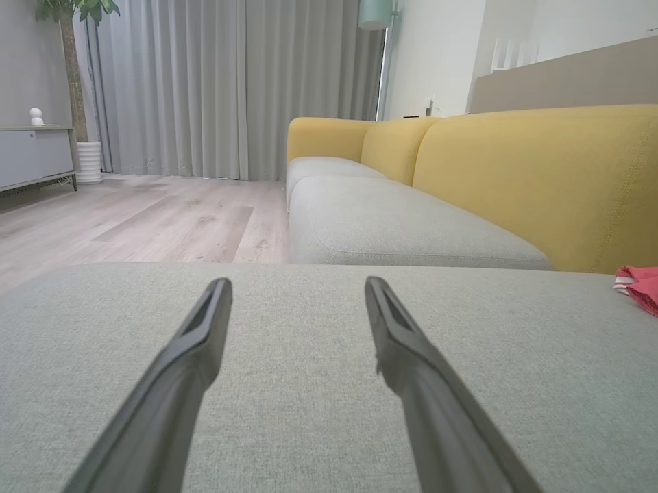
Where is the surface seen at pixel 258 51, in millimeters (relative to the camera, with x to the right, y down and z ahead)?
(-715, -1991, 3389)

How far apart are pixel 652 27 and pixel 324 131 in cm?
203.5

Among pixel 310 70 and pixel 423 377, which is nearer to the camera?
pixel 423 377

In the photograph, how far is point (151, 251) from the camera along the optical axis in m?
1.473

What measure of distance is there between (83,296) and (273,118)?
3568mm

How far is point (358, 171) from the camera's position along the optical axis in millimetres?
1929

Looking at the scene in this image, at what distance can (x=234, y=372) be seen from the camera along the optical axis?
25.7 centimetres

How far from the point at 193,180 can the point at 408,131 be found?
239.0 centimetres

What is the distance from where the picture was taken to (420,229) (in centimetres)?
81.4

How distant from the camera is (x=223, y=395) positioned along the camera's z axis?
0.236 meters

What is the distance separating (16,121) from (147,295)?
9.910ft

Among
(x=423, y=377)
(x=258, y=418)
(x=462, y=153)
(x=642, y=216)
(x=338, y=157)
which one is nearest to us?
(x=423, y=377)

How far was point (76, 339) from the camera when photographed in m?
0.277

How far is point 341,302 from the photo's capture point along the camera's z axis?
37.9 cm

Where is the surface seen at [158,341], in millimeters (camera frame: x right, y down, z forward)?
(-153, 85, 283)

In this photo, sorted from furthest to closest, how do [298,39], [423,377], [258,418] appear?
[298,39]
[258,418]
[423,377]

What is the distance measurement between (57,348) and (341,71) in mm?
3831

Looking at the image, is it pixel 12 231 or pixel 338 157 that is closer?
pixel 12 231

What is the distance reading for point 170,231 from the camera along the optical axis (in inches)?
69.55

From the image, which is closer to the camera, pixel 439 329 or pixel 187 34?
pixel 439 329

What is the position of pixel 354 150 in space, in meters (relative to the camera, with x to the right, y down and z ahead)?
(0.212, -0.819, 2.909)

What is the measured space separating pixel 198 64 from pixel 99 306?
372.9 cm

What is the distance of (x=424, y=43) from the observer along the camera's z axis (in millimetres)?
2519
